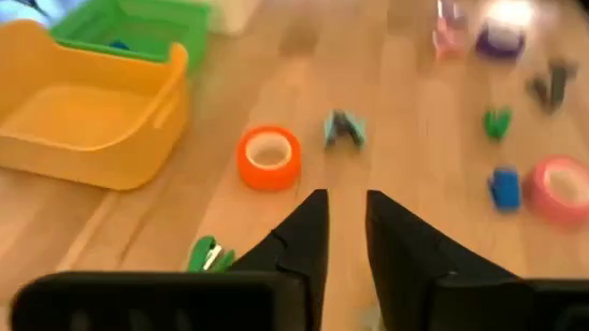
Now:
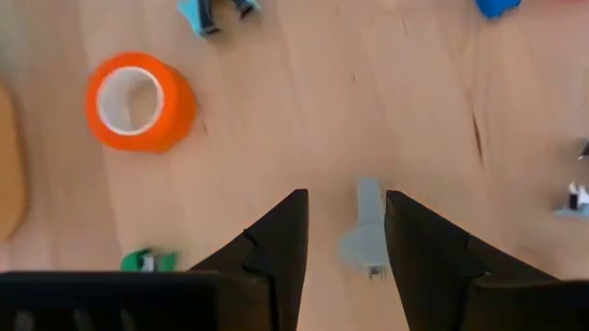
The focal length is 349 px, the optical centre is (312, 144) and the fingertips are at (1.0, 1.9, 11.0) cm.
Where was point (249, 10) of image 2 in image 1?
[358, 143]
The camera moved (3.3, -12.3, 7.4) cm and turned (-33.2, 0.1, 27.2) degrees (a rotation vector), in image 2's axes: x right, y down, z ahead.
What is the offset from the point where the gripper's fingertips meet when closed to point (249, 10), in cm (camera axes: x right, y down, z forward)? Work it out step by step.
Match in image 1: (358, 143)
Lens distortion: small
With the camera's turn undone = (358, 143) rotated by (33.2, -0.1, -27.2) degrees = (305, -105)
Parallax in y = -105 - 10 = -115 px
Pixels from centre = -105 - 144 = -249 px
Depth = (focal length * move down - pixels from centre * move ahead) / parallax = (349 * (-12.3) - (-249) * 7.4) / (-115) = (-4292.7 - (-1842.6)) / (-115) = -2450.1 / (-115) = 21.3 cm
Right of the camera = (x - centre x) * depth / focal length = (249 - 312) * 21.3 / 349 = -3.8 cm
Down from the camera = (y - centre y) * depth / focal length = (10 - 144) * 21.3 / 349 = -8.2 cm
Offset = (right, down, depth) - fingertips = (-3.8, -8.2, 21.3) - (1.0, 1.9, 11.0) = (-4.8, -10.1, 10.3) cm
Between the fingers? no
